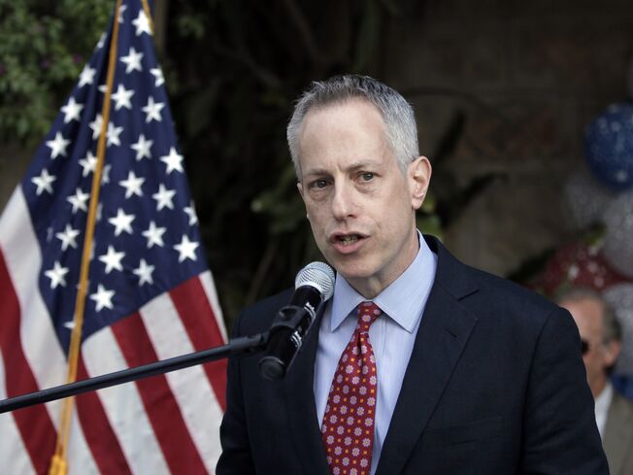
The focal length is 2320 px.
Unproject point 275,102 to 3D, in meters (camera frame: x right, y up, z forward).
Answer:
(-0.18, 0.59, 10.17)

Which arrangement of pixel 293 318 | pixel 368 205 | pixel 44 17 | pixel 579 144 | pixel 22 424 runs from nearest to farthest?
pixel 293 318 → pixel 368 205 → pixel 22 424 → pixel 44 17 → pixel 579 144

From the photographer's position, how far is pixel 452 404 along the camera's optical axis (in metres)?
3.62

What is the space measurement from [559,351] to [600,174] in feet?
17.5

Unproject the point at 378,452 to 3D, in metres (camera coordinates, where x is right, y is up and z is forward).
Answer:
(0.10, -0.34, 3.69)

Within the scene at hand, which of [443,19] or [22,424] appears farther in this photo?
[443,19]

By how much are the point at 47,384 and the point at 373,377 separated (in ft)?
8.94

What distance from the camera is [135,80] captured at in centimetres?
649

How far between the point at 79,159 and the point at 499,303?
285 cm

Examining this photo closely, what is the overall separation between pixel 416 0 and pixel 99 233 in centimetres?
470

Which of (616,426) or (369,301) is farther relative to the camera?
(616,426)

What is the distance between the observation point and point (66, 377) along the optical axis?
6.33 m

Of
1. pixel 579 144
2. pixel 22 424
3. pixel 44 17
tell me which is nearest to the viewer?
pixel 22 424

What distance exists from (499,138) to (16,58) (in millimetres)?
3140

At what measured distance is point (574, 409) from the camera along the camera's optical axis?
3.56 m

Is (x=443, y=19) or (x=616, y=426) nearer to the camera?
(x=616, y=426)

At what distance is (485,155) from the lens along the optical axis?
10718 millimetres

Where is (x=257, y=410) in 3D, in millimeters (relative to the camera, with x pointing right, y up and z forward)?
(-99, -292, 3921)

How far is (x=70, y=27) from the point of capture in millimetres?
8449

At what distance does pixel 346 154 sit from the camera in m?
3.71

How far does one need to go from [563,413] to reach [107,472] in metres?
2.85

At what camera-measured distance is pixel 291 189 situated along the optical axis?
9729 mm

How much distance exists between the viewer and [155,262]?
6318 mm
